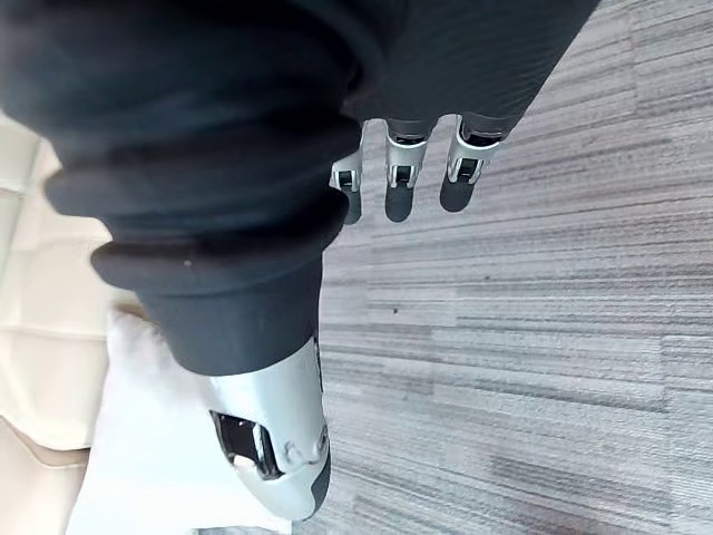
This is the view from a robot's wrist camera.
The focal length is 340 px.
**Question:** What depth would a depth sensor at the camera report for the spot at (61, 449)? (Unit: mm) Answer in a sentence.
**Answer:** The range from the camera to the spot at (61, 449) is 614 mm.

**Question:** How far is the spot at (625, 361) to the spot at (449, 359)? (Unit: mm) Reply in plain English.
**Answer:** Straight-line distance, the spot at (625, 361) to the spot at (449, 359): 238 mm.

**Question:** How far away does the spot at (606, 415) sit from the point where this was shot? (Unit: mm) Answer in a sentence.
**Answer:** The spot at (606, 415) has a depth from the camera of 452 mm.

